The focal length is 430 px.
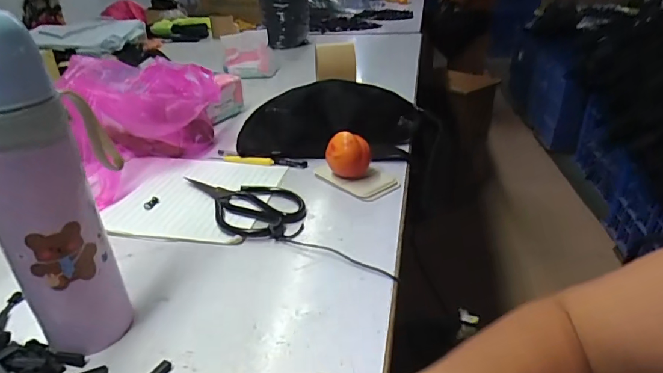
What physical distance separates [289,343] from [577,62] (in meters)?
1.720

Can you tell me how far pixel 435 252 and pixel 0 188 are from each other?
1887mm

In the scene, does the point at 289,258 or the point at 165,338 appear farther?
the point at 289,258

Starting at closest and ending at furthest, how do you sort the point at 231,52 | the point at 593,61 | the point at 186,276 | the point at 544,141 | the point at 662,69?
the point at 186,276
the point at 231,52
the point at 662,69
the point at 593,61
the point at 544,141

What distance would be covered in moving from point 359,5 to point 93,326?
7.089 ft

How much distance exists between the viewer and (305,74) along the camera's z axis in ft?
3.914

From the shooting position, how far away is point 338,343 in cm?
33.8

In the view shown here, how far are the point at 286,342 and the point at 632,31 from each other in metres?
1.726

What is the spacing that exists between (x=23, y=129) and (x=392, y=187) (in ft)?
1.281

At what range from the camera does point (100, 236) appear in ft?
1.043

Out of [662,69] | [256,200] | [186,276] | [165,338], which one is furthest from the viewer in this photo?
[662,69]

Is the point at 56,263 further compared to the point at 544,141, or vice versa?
the point at 544,141

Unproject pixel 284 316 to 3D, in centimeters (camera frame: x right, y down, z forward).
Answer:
(-4.0, 11.0, 36.6)

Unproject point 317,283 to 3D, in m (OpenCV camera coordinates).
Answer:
(-0.012, 0.089, 0.397)

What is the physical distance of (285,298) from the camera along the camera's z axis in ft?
1.253

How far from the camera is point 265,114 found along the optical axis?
63.6 cm

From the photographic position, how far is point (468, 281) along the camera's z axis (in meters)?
2.002

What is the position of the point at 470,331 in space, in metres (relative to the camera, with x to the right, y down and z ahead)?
(0.198, 0.206, 0.613)

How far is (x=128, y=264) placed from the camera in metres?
0.435

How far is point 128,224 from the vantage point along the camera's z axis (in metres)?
0.486

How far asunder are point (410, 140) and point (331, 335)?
400 millimetres

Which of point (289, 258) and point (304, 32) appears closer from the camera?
point (289, 258)

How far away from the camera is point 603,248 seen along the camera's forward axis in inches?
76.61
